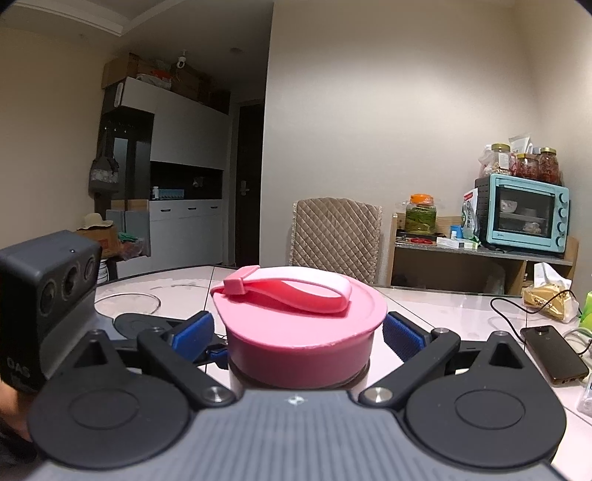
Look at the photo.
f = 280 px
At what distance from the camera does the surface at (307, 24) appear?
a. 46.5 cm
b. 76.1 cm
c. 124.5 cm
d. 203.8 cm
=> c
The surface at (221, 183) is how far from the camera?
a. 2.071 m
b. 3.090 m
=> b
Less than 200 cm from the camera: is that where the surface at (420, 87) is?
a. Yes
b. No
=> a
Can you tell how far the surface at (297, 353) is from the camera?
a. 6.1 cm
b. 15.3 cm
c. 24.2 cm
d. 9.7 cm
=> d
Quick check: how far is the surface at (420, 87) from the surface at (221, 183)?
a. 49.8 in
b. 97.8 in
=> b
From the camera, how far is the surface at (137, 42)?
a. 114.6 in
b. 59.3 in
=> b
